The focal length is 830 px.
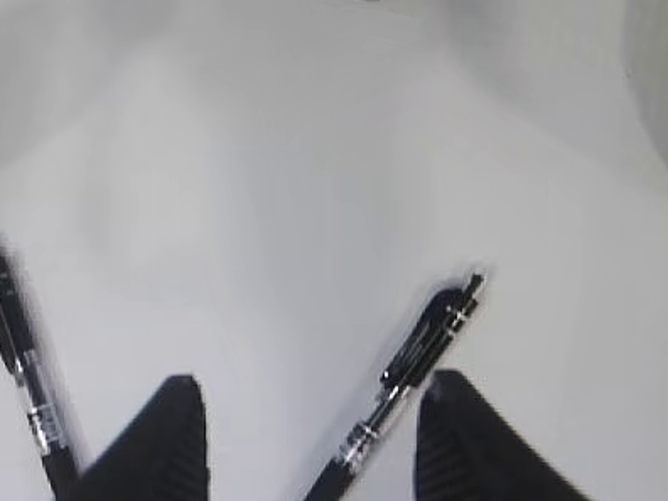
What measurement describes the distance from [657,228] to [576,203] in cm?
3.2

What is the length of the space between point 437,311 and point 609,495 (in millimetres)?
95

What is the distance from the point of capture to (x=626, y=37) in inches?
12.92

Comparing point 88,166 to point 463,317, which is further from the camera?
point 88,166

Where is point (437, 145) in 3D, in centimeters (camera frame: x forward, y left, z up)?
(33.5, -4.2, 4.3)

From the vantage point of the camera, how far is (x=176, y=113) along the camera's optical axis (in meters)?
0.35

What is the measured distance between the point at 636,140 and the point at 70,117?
0.23 meters

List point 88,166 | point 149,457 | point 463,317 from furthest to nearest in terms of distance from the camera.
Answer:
point 88,166 → point 463,317 → point 149,457

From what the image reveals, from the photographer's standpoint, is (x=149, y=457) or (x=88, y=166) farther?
(x=88, y=166)

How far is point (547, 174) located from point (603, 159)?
0.072 feet

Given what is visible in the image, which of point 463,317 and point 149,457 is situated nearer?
point 149,457

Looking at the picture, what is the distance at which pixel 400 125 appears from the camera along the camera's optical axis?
1.107 ft

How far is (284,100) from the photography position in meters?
0.34

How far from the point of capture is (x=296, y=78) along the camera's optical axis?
343 millimetres

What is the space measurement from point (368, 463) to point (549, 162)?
0.14 m

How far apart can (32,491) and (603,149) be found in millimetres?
273

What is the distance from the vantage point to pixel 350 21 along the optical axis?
1.119ft

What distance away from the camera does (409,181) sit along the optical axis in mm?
336

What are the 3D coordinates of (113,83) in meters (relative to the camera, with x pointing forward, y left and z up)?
(0.352, 0.094, 0.072)

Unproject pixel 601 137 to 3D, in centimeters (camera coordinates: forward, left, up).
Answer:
(32.8, -10.5, 4.5)

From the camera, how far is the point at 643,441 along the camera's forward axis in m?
0.32

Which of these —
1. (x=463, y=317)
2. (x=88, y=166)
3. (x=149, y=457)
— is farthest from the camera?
(x=88, y=166)

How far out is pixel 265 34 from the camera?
13.58 inches
